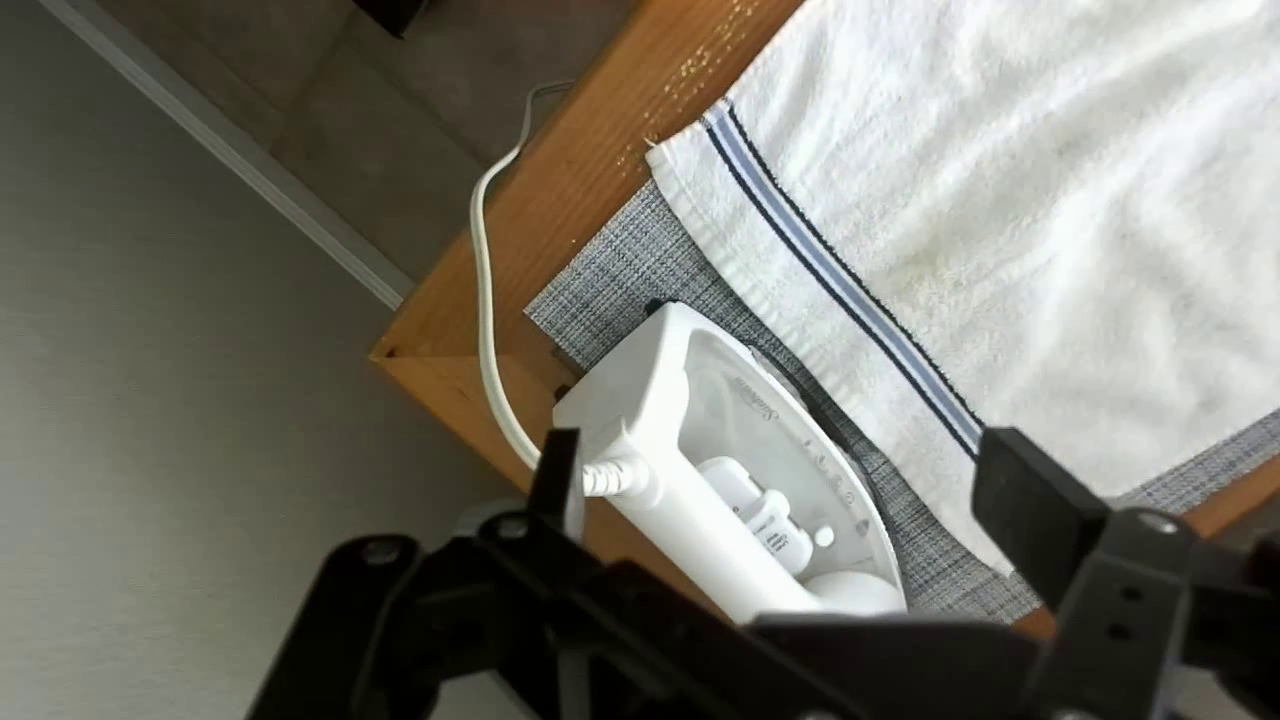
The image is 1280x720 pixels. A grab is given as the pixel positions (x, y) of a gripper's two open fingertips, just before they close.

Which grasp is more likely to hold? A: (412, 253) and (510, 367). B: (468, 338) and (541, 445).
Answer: B

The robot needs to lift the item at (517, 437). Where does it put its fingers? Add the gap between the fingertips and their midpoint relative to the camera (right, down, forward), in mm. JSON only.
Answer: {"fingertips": [[462, 276], [522, 200]], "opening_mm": 50, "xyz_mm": [-74, -61, 356]}

